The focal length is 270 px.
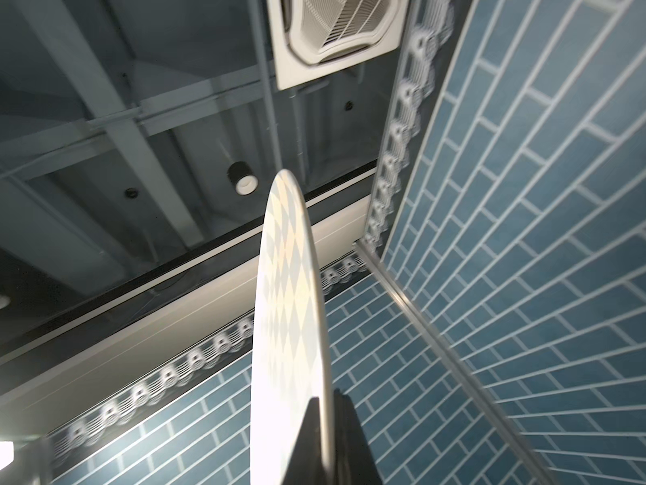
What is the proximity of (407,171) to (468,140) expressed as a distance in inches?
6.30

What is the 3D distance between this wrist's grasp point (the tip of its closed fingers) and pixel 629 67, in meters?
0.429

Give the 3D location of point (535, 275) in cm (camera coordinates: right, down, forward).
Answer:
(36.4, 5.2, 46.5)

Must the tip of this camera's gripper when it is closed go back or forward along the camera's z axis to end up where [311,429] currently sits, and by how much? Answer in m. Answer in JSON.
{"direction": "back", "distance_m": 0.021}

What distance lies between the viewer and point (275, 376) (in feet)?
0.560

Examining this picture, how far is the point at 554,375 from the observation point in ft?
1.688

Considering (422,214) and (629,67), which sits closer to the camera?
(629,67)

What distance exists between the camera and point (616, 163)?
322mm

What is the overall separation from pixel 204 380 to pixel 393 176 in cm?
68.9

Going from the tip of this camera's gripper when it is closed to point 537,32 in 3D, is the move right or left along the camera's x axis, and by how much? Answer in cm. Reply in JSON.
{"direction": "right", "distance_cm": 25.8}

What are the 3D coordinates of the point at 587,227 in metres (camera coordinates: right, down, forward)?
(0.362, -0.019, 0.373)

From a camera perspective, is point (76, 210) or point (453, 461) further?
point (76, 210)

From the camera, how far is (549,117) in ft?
1.180

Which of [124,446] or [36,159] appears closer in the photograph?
[124,446]

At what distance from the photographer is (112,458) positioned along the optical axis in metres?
0.625

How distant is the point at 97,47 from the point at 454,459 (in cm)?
202.6

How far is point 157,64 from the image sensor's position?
4.721 ft

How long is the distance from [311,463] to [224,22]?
1.878 metres

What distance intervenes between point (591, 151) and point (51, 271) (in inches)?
93.79

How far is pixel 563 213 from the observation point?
391 mm

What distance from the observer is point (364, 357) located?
30.18 inches

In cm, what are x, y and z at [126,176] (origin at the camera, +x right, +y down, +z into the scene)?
(-121.0, -37.8, 168.2)

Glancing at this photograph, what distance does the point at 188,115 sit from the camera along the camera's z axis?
1510mm

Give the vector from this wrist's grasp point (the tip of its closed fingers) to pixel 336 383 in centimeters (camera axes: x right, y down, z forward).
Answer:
(3.7, 30.3, 63.4)

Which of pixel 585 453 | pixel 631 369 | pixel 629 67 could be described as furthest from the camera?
pixel 585 453

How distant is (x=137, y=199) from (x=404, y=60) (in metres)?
1.897

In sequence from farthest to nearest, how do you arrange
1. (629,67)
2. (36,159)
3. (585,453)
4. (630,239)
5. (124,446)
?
(36,159), (124,446), (585,453), (630,239), (629,67)
